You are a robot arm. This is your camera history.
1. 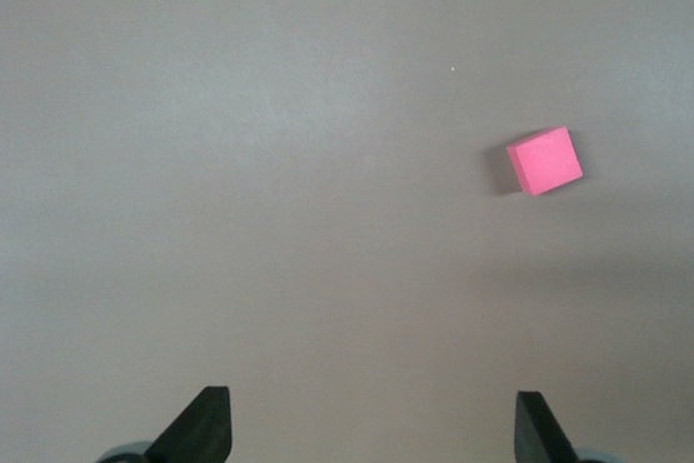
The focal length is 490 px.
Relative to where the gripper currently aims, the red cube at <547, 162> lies 0.168 meters right and 0.110 meters up.
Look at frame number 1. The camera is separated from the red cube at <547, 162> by 0.535 meters.
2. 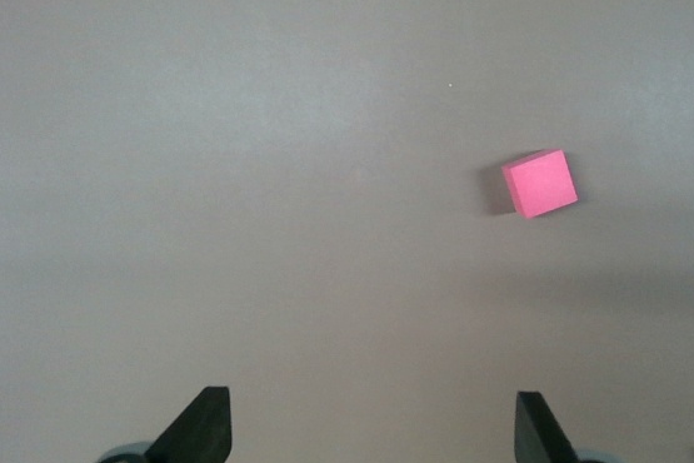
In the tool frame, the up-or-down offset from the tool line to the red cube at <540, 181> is 0.088 meters up.
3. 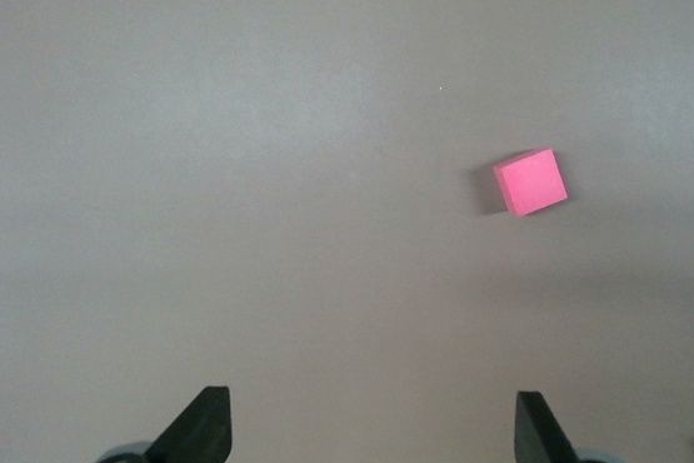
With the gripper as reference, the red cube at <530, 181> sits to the right.
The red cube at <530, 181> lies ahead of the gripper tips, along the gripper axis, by 0.383 meters.
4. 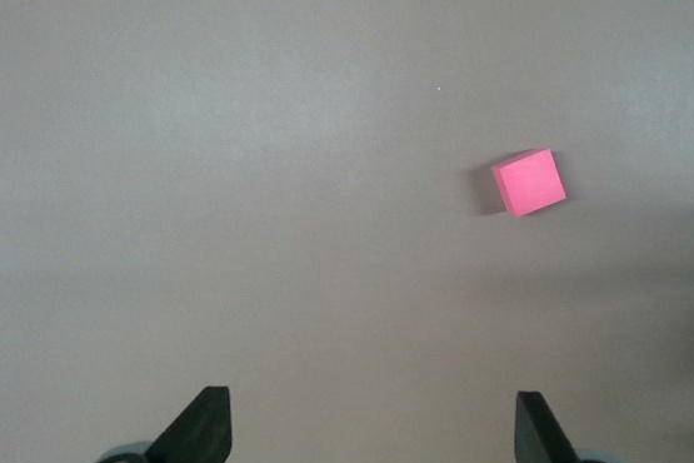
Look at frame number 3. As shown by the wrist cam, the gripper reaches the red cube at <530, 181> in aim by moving up.
